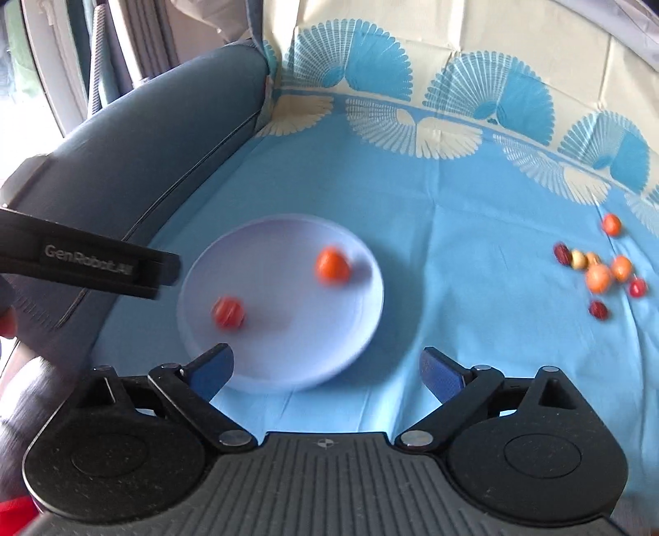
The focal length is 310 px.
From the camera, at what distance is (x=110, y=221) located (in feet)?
0.935

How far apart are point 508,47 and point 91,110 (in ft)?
2.917

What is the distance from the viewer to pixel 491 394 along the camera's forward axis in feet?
0.238

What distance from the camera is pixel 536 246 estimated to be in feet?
1.093

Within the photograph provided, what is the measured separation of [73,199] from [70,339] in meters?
0.147

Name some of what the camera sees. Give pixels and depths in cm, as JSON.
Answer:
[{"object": "red fruit", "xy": [227, 312], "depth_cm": 26.7}, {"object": "patterned cloth", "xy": [453, 206], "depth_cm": 38.1}, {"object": "pale blue plate", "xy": [288, 363], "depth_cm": 25.5}]

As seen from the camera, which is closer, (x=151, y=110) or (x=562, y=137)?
(x=151, y=110)

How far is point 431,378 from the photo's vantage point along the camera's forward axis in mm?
123

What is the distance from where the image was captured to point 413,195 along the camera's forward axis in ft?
1.305

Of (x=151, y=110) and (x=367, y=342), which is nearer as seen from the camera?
(x=367, y=342)

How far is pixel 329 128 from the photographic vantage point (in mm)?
513

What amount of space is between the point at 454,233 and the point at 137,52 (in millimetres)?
848

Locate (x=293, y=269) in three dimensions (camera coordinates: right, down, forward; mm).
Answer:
(-35, -8, 319)

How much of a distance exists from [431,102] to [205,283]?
1.651ft

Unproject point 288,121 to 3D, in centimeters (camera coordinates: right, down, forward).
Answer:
(-7.5, -29.8, 53.8)

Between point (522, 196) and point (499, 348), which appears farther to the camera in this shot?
point (522, 196)

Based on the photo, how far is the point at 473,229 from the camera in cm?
35.5

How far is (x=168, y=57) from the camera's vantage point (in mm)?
708
